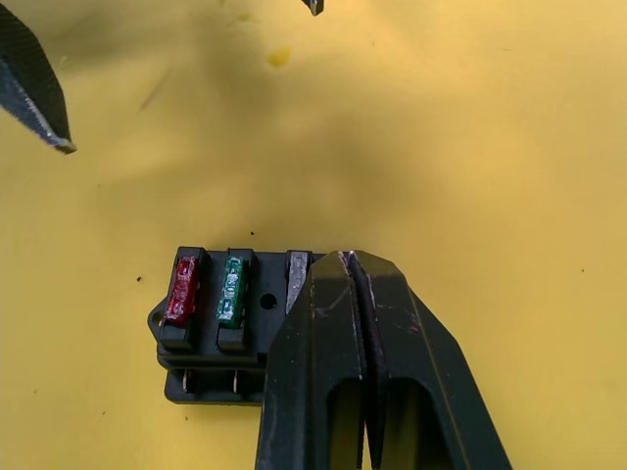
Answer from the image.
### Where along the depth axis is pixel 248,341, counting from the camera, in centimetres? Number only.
11.7

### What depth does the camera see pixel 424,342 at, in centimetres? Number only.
6.4

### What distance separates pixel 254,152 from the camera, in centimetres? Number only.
16.8

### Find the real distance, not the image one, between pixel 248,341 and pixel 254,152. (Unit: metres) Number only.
0.085

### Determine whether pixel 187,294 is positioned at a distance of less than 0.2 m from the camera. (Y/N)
Y

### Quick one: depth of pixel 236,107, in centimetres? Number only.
18.0

